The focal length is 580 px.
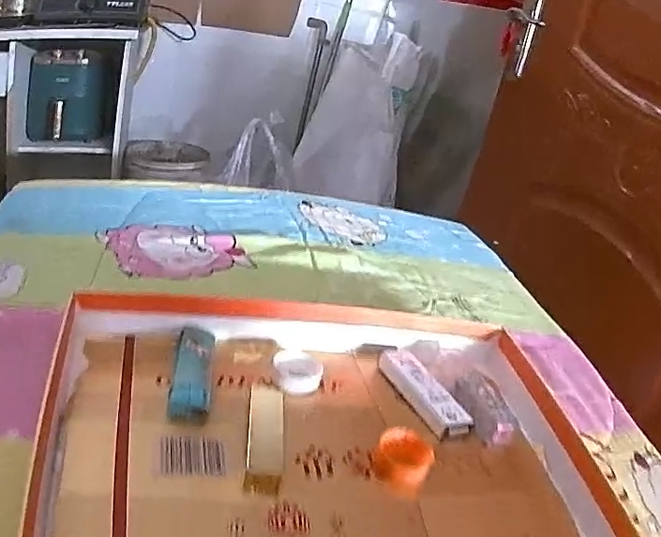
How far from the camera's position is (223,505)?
0.793 feet

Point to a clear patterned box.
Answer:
(487, 398)

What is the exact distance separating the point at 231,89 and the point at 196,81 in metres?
0.13

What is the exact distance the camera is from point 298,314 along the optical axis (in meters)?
0.37

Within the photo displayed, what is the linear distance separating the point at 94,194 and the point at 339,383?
0.36 meters

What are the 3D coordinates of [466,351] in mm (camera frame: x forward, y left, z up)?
(409, -99, -58)

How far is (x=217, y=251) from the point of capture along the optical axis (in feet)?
1.61

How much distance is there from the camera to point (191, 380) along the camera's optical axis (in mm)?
298

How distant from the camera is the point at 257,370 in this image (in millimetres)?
345

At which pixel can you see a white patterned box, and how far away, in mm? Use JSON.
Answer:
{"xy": [426, 391], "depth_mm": 346}

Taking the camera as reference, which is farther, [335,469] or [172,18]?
[172,18]

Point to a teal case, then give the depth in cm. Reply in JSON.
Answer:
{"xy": [192, 376], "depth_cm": 30.3}

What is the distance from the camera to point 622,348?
742 millimetres

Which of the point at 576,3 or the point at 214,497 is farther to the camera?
the point at 576,3

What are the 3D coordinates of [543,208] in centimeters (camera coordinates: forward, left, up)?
(94.7, -36.2, 11.9)

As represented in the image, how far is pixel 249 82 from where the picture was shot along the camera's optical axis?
78.86 inches

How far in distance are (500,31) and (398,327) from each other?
1.39 metres

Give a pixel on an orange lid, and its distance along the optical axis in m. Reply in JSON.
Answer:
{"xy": [402, 457], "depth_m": 0.291}

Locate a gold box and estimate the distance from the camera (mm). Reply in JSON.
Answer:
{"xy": [262, 437], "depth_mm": 265}

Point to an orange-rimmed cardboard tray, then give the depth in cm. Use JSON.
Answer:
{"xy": [563, 436], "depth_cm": 33.0}

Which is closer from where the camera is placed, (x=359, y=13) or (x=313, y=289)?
(x=313, y=289)

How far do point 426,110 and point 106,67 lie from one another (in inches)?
36.86

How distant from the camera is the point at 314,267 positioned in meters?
0.50
